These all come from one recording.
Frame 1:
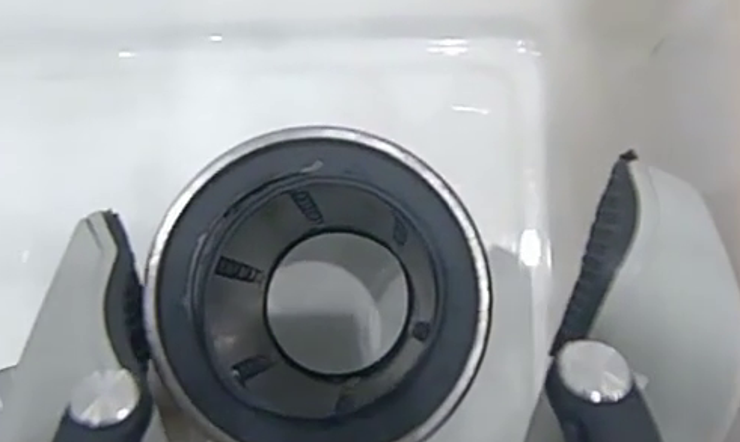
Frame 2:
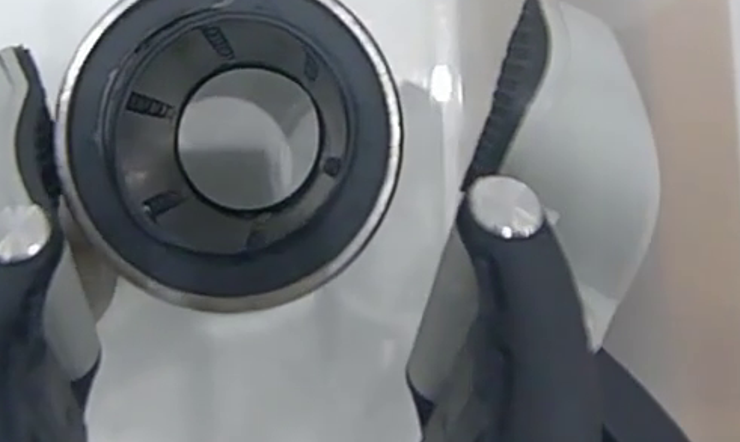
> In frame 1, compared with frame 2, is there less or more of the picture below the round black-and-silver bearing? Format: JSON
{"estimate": "less"}
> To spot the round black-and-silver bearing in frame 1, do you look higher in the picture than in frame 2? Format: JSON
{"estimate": "no"}
